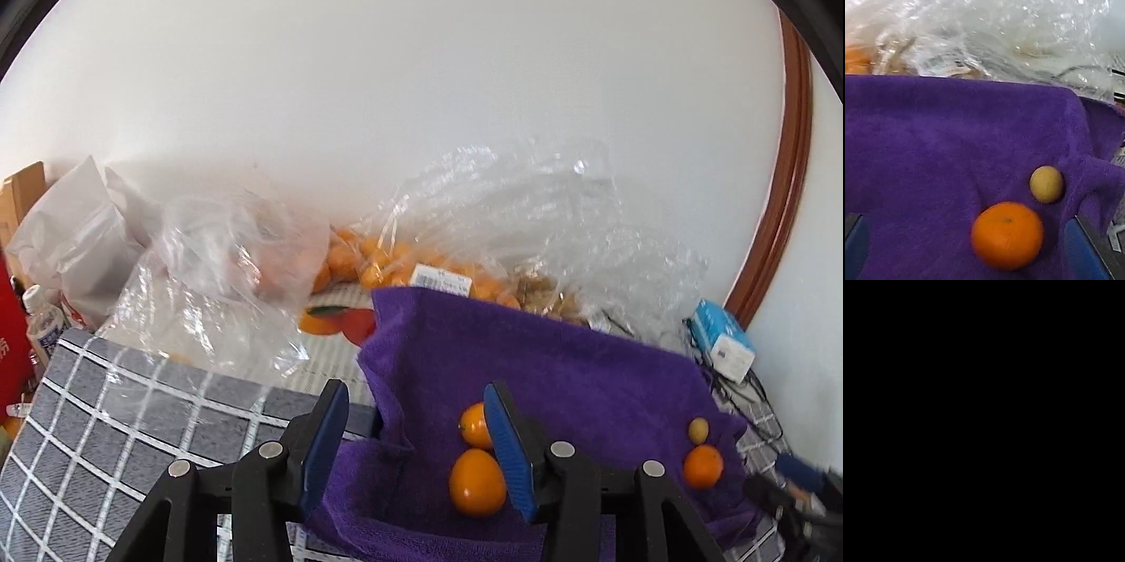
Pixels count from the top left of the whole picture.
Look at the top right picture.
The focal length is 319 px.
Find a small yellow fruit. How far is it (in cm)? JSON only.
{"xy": [1046, 183], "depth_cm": 20.7}
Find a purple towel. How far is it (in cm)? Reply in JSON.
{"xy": [919, 146], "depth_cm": 26.3}
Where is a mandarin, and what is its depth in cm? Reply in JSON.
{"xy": [1007, 236], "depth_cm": 16.8}
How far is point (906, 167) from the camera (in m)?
0.245
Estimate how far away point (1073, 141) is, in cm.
22.2
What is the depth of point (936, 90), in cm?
28.3
